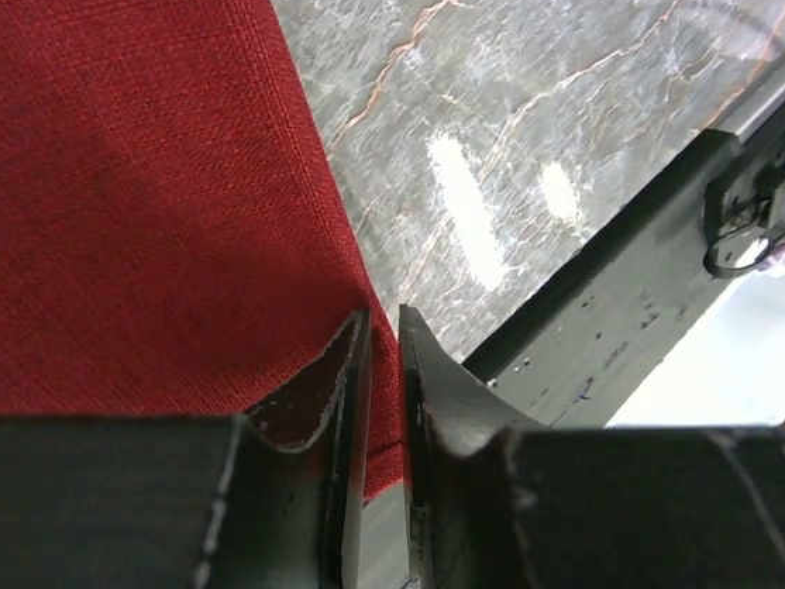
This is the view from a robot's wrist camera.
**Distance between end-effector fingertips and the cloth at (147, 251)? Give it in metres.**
0.063 metres in a straight line.

